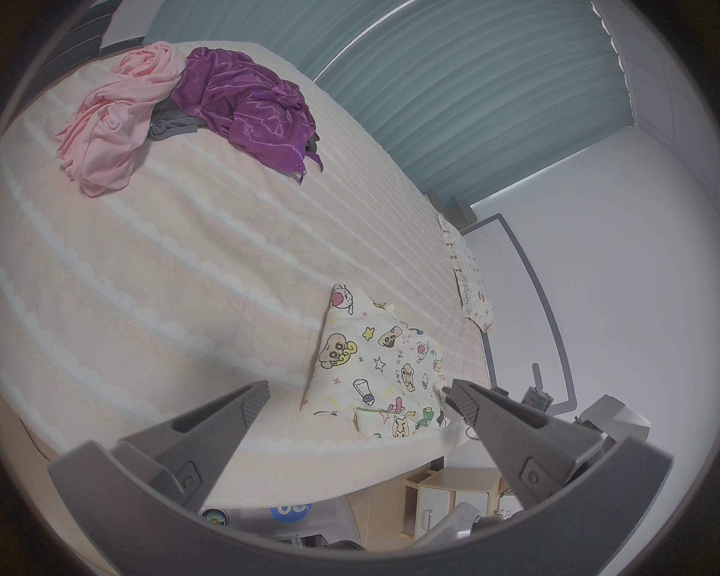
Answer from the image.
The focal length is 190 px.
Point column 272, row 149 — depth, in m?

0.27 metres

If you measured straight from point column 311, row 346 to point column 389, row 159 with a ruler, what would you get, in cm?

116 centimetres

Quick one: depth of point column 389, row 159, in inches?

40 inches

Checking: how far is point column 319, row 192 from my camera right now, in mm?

383 millimetres

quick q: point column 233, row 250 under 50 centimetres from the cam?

Yes

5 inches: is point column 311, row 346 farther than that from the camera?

Yes

